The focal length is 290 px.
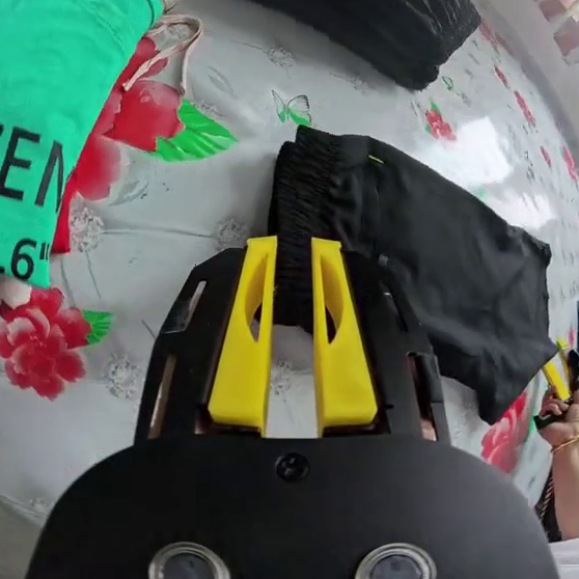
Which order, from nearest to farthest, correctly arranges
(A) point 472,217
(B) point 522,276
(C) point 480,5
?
(A) point 472,217, (B) point 522,276, (C) point 480,5

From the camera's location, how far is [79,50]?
10.4cm

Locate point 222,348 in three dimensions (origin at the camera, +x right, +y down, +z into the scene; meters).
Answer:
(-0.019, 0.017, 0.080)

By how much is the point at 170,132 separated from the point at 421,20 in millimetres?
297

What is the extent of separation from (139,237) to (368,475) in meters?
0.190

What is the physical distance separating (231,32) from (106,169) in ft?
0.635

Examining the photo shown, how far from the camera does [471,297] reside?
12.13 inches

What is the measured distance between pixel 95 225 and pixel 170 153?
0.077 meters

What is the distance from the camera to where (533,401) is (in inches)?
16.45

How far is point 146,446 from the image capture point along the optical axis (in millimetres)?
54

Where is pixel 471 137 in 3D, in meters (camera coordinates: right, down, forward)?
(0.316, -0.251, 0.394)

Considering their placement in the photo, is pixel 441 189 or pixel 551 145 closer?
pixel 441 189

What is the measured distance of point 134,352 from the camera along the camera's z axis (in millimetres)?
178

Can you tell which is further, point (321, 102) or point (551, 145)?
point (551, 145)

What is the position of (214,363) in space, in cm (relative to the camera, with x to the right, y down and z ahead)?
(-2.0, 2.0, 7.6)

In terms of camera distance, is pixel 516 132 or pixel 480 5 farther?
pixel 480 5

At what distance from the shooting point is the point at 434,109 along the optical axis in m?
0.352

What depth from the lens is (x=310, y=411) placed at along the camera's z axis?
230 millimetres

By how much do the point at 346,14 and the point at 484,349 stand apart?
42.2 centimetres

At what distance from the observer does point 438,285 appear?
279mm

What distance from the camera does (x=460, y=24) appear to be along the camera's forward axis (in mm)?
227

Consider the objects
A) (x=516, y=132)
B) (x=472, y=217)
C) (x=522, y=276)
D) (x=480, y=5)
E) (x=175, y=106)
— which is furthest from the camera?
(x=480, y=5)

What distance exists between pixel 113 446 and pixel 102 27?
0.271m
